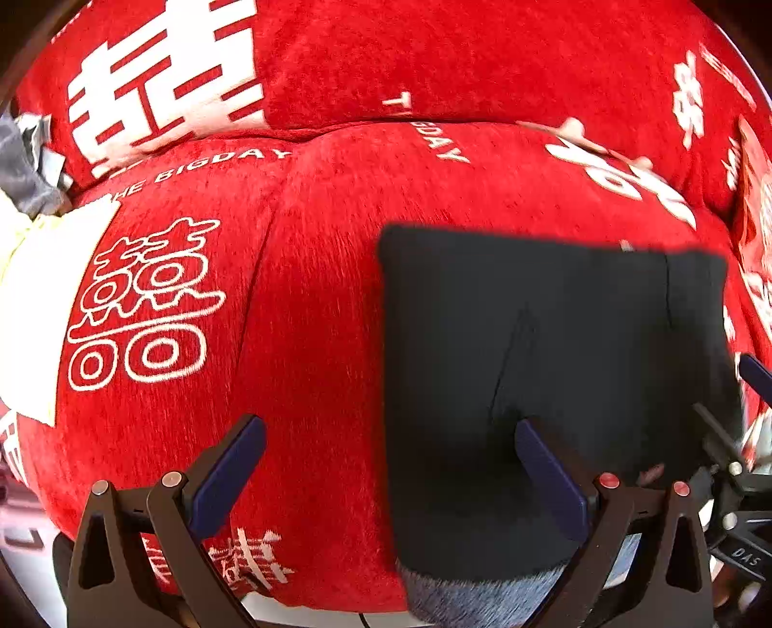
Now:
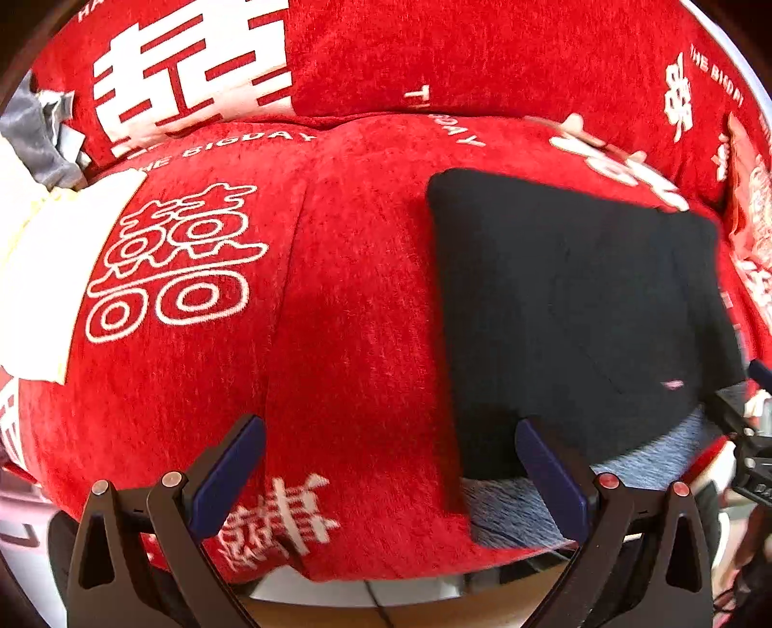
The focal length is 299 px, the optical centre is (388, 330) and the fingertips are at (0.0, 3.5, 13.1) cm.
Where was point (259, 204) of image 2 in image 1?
[220, 243]
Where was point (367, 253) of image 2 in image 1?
[320, 310]
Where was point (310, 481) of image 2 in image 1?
[265, 536]
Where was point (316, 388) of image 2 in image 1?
[272, 449]
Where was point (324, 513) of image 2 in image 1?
[280, 562]
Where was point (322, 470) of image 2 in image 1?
[276, 527]
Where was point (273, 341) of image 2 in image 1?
[231, 399]
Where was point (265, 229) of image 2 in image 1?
[224, 274]
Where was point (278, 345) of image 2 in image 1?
[235, 402]
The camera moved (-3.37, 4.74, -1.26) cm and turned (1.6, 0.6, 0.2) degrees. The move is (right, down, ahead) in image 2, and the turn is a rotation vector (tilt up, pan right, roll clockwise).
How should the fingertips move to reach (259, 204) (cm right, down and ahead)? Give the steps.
In image 1: (220, 243)
Lens distortion: too large to triangulate
Estimated depth ≈ 24.8 cm
Right of the camera ≈ -12.3 cm
Down from the camera ≈ -12.0 cm
From the fingertips = (right, down, depth) - fingertips = (-12.3, -12.0, 24.8) - (0.0, 3.5, 13.1) = (-12.3, -15.5, 11.7) cm
Would closing now pinch that exact spot? no
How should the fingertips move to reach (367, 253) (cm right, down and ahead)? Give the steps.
In image 1: (320, 310)
Lens distortion: small
With the camera's turn undone = (320, 310) rotated by (-1.6, -0.6, -0.2) degrees = (317, 319)
Parallax in y = 319 - 253 = 66 px
Pixels from centre = 319 - 330 = -11 px
Depth = (focal length * move down - pixels from centre * move ahead) / parallax = (299 * 4.74 - (-11) * (-1.26)) / 66 = (1417.26 - 13.86) / 66 = 1403.4 / 66 = 21.3 cm
Right of the camera = (x - centre x) * depth / focal length = (367 - 388) * 21.3 / 299 = -1.5 cm
Down from the camera = (y - centre y) * depth / focal length = (253 - 330) * 21.3 / 299 = -5.5 cm
From the fingertips = (right, down, depth) - fingertips = (-1.5, -5.5, 21.3) - (0.0, 3.5, 13.1) = (-1.5, -9.0, 8.2) cm
Would closing now pinch that exact spot? no
